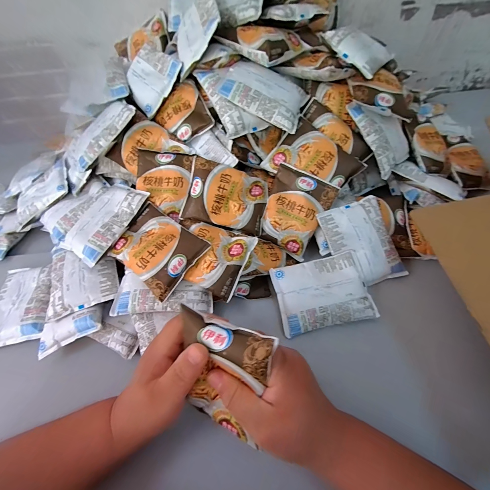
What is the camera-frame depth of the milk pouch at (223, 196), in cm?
38.4
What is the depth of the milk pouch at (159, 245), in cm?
35.5
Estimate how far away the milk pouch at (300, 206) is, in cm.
38.8
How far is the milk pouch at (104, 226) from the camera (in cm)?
38.3
